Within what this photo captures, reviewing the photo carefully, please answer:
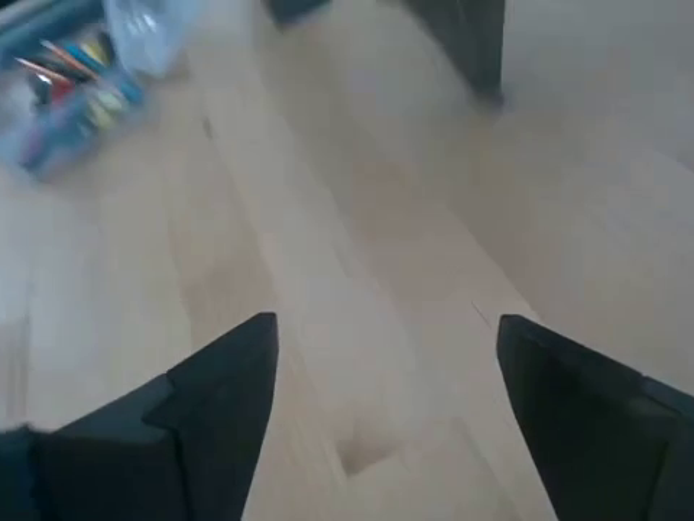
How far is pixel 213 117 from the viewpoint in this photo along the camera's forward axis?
34.0cm

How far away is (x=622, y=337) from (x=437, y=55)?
0.210m

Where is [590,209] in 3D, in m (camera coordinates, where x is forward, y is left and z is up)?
(0.208, -0.109, 0.023)

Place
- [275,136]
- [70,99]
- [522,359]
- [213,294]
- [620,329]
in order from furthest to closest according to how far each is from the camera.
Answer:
1. [70,99]
2. [275,136]
3. [213,294]
4. [620,329]
5. [522,359]

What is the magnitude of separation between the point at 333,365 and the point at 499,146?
0.462 ft

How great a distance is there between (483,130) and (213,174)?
168 millimetres

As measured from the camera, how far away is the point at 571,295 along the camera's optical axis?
189 mm

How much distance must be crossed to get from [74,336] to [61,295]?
0.037m

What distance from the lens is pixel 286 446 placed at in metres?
0.191

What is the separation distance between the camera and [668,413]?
0.204ft

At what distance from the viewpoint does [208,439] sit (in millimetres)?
64

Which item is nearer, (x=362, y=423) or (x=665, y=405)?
(x=665, y=405)

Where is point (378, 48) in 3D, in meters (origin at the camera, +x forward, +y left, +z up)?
(0.326, -0.022, 0.147)

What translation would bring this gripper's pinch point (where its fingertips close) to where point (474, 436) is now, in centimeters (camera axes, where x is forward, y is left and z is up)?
(6.3, -3.5, -4.6)

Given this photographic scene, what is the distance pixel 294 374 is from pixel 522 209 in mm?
129

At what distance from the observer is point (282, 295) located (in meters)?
0.233

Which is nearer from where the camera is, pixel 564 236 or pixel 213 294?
pixel 564 236

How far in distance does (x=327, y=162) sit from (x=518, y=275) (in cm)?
13.0

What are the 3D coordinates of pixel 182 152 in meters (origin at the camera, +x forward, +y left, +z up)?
(0.327, 0.114, 0.075)

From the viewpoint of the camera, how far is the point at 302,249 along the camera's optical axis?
0.805 ft

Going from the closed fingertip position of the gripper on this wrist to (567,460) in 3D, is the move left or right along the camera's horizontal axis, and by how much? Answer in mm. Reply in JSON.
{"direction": "right", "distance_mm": 27}

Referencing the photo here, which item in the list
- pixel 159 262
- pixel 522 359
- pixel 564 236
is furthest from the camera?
pixel 159 262

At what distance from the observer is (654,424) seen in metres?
0.061

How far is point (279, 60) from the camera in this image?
35.7 cm

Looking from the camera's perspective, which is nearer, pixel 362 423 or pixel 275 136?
pixel 362 423

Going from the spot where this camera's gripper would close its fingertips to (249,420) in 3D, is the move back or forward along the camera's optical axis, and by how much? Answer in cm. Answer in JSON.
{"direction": "back", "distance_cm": 2.8}

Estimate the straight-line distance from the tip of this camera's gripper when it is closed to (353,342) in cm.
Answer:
10.0
